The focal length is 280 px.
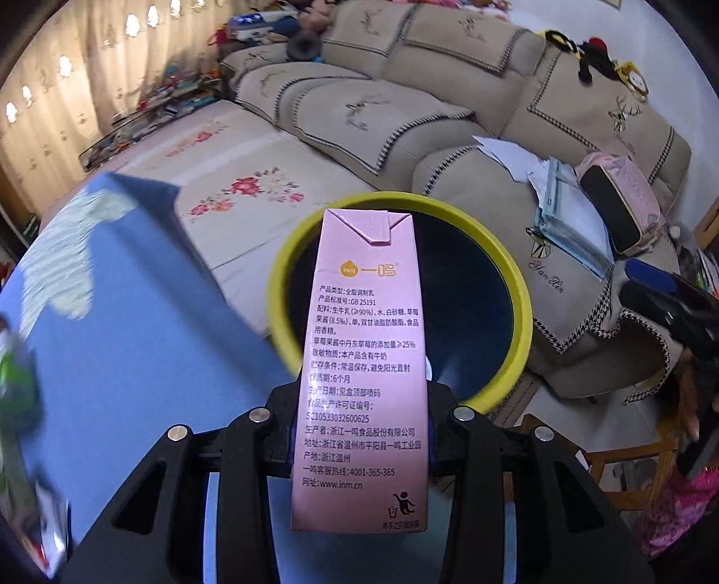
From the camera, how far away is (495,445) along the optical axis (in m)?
0.06

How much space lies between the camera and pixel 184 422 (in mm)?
115

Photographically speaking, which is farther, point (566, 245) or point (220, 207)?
point (220, 207)

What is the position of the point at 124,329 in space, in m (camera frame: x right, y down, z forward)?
(-0.158, 0.022, 0.135)

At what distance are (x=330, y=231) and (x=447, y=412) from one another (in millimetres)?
78

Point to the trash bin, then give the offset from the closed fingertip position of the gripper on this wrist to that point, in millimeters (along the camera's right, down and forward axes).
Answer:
(517, 288), offset (148, -43, 96)

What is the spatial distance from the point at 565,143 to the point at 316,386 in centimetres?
117.2

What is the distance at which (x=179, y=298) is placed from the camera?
0.525 ft

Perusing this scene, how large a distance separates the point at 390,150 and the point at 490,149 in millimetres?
321

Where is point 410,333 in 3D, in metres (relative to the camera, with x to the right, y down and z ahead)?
(0.017, 0.012, 0.088)

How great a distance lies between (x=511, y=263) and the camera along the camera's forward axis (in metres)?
0.24

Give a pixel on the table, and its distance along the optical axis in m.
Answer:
[135, 360], 0.127 m

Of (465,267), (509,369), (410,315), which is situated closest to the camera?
(410,315)

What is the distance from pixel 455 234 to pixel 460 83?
1.12 m

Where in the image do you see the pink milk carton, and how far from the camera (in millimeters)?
[360,382], 81 millimeters

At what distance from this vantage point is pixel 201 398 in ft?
0.41

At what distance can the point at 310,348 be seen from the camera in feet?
0.28

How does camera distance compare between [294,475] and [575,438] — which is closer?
[294,475]

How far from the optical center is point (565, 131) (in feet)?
2.21

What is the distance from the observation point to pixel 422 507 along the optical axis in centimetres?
6.1
